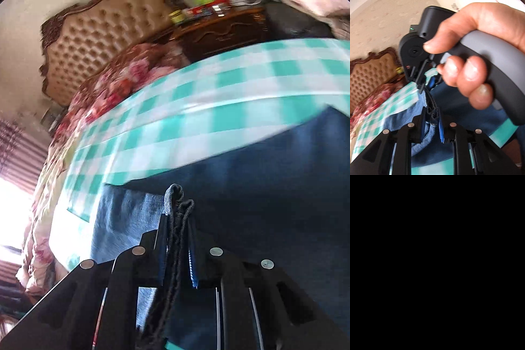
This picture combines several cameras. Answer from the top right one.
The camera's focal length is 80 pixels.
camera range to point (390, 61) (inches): 50.6
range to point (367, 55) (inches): 44.4
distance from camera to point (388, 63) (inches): 50.8
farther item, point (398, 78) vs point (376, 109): point (398, 78)
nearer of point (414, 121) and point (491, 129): point (414, 121)
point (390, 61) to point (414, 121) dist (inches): 61.0
